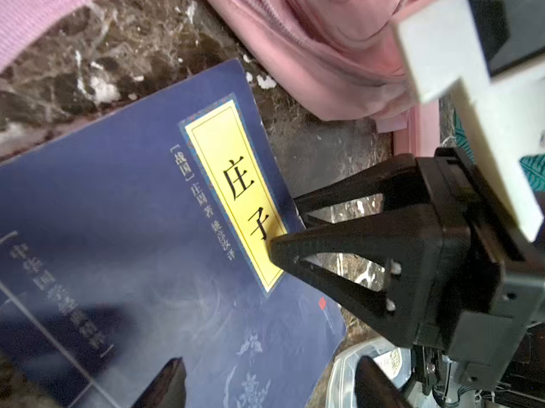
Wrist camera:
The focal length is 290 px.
**Question:** Would a gripper entering from the left border of the photo reach the book sooner than one entering from the right border? Return JSON.
**Answer:** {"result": "yes"}

**Question:** To push the book away from the gripper, which side of it should your hand go on, right or left, as seen from the camera? Return JSON.
**Answer:** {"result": "right"}

